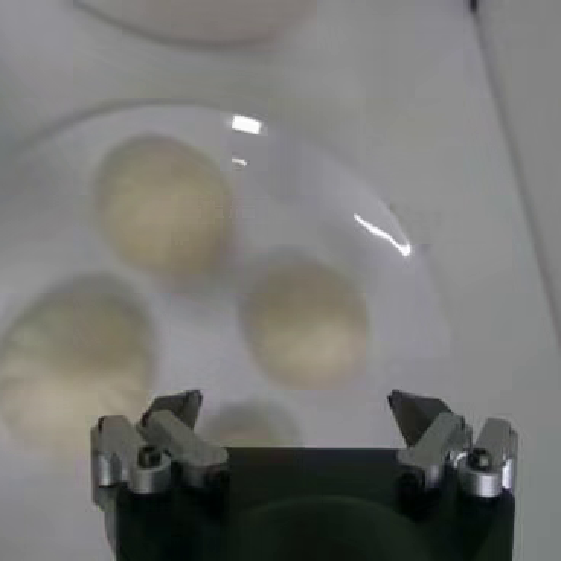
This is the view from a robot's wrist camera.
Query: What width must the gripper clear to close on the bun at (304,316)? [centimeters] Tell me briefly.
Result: Width-wise, the bun at (304,316) comes in at 8.4 centimeters.
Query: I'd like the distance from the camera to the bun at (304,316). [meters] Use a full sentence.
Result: Seen from the camera, the bun at (304,316) lies at a depth of 0.322 meters.
